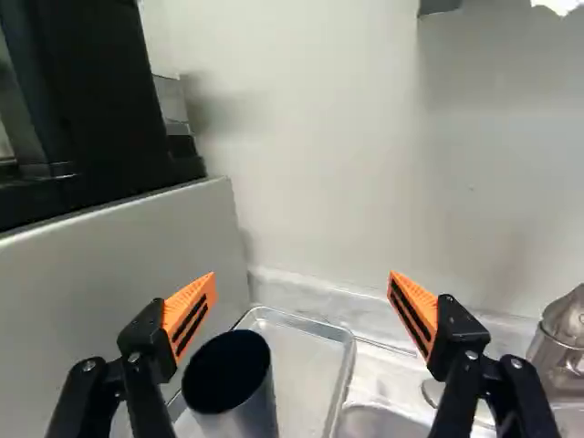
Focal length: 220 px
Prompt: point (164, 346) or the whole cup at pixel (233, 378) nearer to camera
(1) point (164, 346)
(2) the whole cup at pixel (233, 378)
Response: 1

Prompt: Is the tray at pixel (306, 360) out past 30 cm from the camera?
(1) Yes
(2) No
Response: 1

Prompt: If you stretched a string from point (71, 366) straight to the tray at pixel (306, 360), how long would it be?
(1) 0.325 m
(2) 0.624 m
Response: 1

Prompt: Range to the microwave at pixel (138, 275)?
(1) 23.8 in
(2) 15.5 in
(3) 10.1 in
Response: 3

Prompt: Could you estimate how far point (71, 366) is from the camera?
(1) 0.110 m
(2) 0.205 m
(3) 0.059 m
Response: 2

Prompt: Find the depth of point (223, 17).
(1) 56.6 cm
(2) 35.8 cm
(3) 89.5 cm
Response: 2

